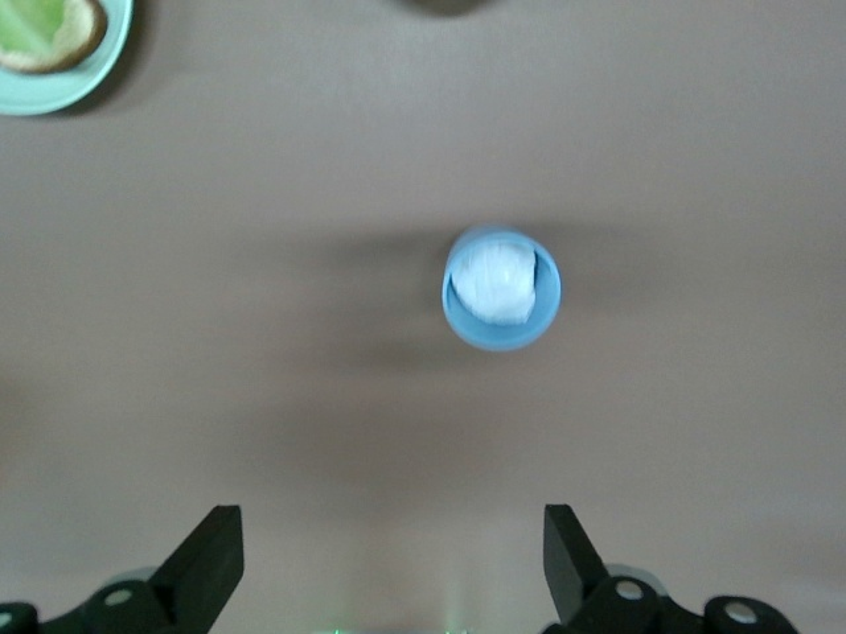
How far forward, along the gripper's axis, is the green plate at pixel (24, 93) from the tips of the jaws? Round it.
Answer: 9 inches along the approach axis.
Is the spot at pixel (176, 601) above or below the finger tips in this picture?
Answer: In the picture, the spot at pixel (176, 601) is below the finger tips.
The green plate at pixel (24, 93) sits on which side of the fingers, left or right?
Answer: Going by the photo, left.
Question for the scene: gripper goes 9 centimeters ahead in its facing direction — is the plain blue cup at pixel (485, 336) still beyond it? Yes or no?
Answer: Yes.
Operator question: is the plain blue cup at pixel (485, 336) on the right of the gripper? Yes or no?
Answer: Yes.
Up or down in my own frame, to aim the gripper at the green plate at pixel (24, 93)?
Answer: It's up.
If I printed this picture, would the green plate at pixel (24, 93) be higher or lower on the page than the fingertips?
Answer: In the picture, the green plate at pixel (24, 93) appears higher than the fingertips.
